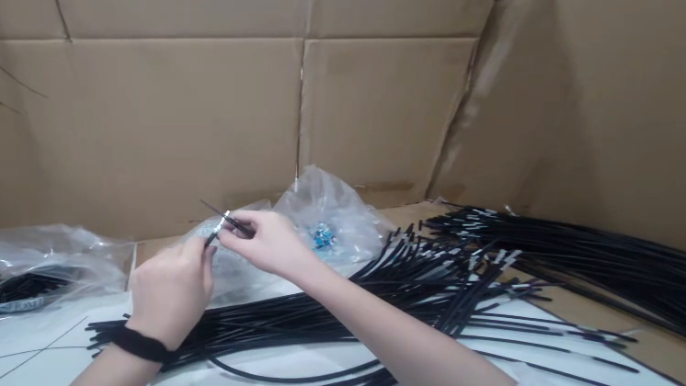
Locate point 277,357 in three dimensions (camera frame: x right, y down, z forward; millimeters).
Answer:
(-65, 238, 297)

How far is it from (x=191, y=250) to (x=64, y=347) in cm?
27.2

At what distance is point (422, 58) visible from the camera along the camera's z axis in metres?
0.649

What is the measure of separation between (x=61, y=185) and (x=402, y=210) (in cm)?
73.7

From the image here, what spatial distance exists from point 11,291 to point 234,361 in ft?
1.208

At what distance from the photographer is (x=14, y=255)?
0.232 metres

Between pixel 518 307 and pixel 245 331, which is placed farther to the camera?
pixel 518 307

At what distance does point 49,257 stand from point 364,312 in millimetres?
361

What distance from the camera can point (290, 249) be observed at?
0.812 feet

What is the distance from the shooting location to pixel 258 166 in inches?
22.50

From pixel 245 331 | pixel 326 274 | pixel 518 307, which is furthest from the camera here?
pixel 518 307

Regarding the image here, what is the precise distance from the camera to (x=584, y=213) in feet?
2.151

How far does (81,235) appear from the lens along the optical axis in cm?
33.9

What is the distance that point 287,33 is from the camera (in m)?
0.491

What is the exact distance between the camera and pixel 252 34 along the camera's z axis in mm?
464

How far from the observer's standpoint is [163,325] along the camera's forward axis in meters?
0.182

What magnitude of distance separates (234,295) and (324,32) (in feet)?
1.849

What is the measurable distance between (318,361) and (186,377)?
0.143m

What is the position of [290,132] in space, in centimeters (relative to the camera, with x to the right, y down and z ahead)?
(-9.8, -15.5, 57.2)

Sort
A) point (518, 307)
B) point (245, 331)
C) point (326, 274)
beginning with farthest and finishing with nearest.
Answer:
1. point (518, 307)
2. point (245, 331)
3. point (326, 274)

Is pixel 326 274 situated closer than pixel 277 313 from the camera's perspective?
Yes

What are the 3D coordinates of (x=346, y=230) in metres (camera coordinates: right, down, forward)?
(0.005, 0.090, 0.551)
